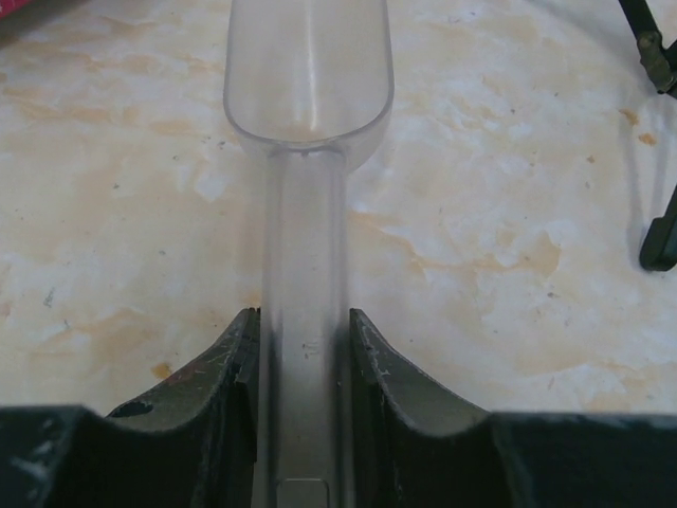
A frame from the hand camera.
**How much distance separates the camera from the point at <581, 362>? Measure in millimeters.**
approx. 167 millimetres

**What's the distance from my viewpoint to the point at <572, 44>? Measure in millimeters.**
approx. 252 millimetres

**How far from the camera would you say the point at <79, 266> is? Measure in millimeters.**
approx. 159 millimetres

